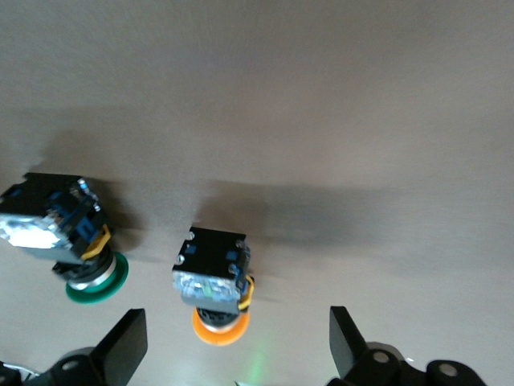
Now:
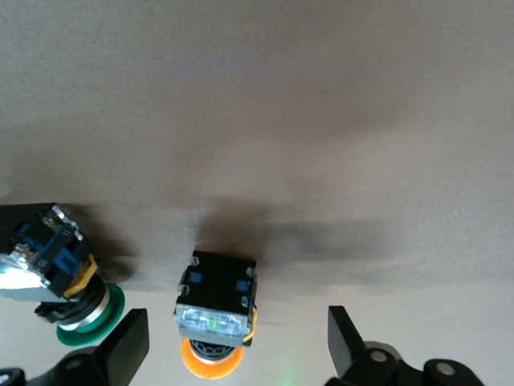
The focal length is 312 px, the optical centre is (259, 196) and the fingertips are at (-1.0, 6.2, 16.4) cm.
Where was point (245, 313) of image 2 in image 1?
[231, 277]
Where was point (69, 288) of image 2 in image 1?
[86, 252]
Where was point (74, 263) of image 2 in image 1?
[91, 230]
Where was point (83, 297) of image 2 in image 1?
[97, 261]
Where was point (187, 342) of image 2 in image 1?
[194, 310]
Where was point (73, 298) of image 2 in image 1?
[89, 261]
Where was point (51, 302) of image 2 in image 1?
[67, 263]
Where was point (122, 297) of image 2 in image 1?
[126, 265]
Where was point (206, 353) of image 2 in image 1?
[210, 320]
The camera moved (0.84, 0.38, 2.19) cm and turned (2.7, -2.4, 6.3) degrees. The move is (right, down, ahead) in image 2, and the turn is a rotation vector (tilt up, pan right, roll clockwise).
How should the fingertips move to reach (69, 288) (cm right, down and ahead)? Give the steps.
Same point in image 1: (86, 252)
Lens distortion: small
Without the rotation = (86, 252) rotated by (-2.7, 2.4, -6.3) degrees = (109, 284)
Parallax in x = 109 - 69 = 40 px
Pixels from centre = 109 - 259 = -150 px
Depth = (focal length * move right - pixels from centre * move ahead) / parallax = (312 * 0.84 - (-150) * 2.19) / 40 = (262.08 - (-328.5)) / 40 = 590.58 / 40 = 14.8 cm
Right of the camera = (x - centre x) * depth / focal length = (69 - 259) * 14.8 / 312 = -9.0 cm
Down from the camera = (y - centre y) * depth / focal length = (288 - 196) * 14.8 / 312 = 4.4 cm
Offset = (right, down, depth) - fingertips = (-9.0, 4.4, 14.8) - (-1.0, 6.2, 16.4) = (-8.0, -1.8, -1.6) cm
Between the fingers? no
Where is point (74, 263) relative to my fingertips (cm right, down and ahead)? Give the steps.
Same point in image 1: (91, 230)
Lens distortion: small
Without the rotation = (91, 230) rotated by (-2.7, 2.4, -6.3) degrees = (112, 261)
Parallax in x = 112 - 74 = 38 px
Pixels from centre = 112 - 259 = -147 px
Depth = (focal length * move right - pixels from centre * move ahead) / parallax = (312 * 0.84 - (-147) * 2.19) / 38 = (262.08 - (-321.93)) / 38 = 584.01 / 38 = 15.4 cm
Right of the camera = (x - centre x) * depth / focal length = (74 - 259) * 15.4 / 312 = -9.1 cm
Down from the camera = (y - centre y) * depth / focal length = (263 - 196) * 15.4 / 312 = 3.3 cm
Offset = (right, down, depth) - fingertips = (-9.1, 3.3, 15.4) - (-1.0, 6.2, 16.4) = (-8.1, -2.9, -1.0) cm
Between the fingers? no
